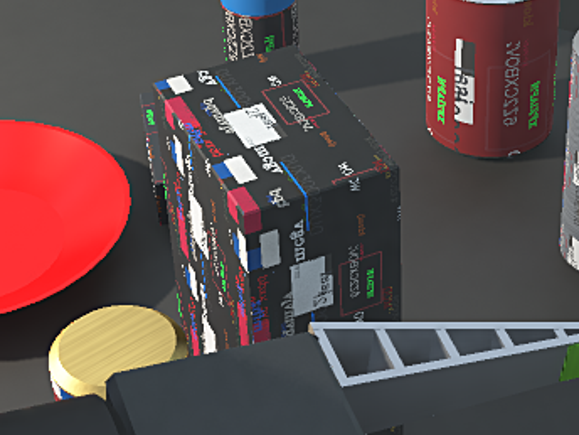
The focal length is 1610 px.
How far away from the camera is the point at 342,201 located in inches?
24.17

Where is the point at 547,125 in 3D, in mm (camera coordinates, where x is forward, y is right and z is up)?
(921, 149, 53)

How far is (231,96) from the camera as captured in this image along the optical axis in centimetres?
65.9

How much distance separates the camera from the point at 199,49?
1027mm

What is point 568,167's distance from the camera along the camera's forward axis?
2.651 feet

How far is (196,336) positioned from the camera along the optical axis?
73.1cm

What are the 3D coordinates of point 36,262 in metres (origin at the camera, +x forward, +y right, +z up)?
(0.862, -0.135, -0.024)

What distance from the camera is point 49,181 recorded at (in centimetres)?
91.0

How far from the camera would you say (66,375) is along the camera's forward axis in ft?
1.98

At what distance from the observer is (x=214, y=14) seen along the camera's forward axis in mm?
1060

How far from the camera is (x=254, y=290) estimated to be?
0.62 m
